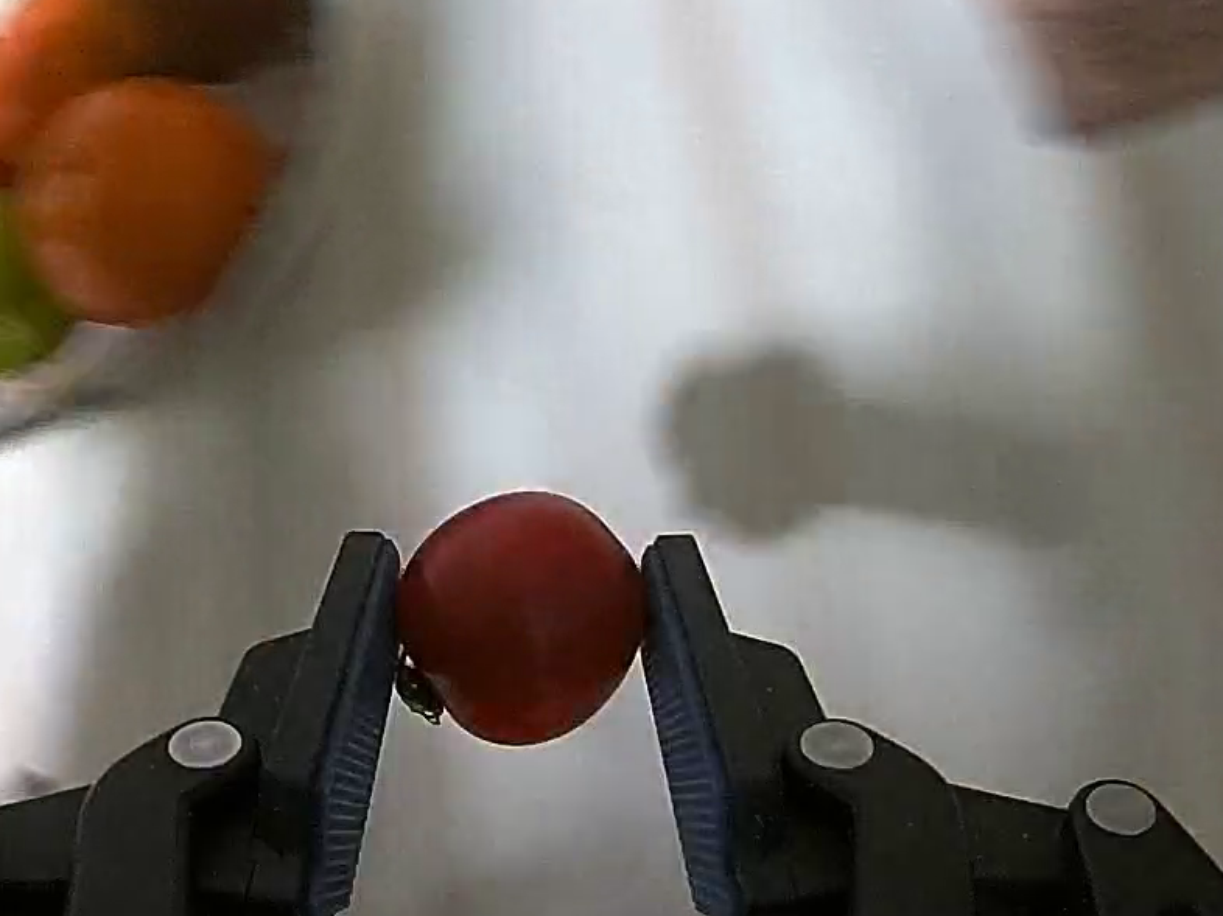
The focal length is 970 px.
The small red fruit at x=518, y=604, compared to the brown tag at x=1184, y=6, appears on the left side in the image.
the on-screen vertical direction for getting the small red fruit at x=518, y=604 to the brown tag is up
